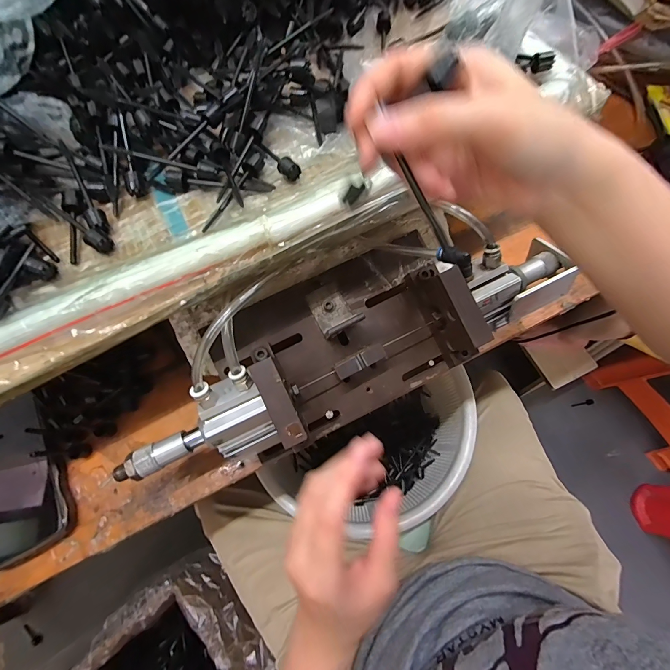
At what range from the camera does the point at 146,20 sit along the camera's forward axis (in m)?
0.330

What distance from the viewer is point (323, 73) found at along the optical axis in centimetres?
33.0

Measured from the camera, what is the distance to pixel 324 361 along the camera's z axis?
339 millimetres

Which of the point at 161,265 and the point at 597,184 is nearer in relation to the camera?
the point at 597,184

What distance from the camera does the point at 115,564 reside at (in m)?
1.030

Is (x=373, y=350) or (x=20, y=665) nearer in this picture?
(x=373, y=350)

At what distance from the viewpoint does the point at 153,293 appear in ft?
0.802

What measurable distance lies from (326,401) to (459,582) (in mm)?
243

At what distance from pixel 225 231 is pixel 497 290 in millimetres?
231

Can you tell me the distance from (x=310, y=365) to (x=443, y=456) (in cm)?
35.2

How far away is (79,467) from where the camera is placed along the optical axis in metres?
0.342

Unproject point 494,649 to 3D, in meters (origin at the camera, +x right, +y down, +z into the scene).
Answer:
(0.111, 0.218, 0.235)

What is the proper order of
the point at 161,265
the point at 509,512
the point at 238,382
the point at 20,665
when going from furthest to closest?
the point at 20,665 → the point at 509,512 → the point at 238,382 → the point at 161,265

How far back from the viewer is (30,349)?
23.6cm

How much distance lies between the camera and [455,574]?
0.371 meters

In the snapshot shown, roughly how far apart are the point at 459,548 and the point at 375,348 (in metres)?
0.297

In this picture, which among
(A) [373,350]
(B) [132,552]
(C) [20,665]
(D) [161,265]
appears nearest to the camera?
(D) [161,265]

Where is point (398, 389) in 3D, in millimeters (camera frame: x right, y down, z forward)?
(65, 55, 345)

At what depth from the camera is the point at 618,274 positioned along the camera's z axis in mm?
209

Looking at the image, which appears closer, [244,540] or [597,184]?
[597,184]

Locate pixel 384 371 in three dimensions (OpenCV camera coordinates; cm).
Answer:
(5.1, 3.7, 34.4)

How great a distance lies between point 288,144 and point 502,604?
1.564ft

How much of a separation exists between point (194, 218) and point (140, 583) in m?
1.276
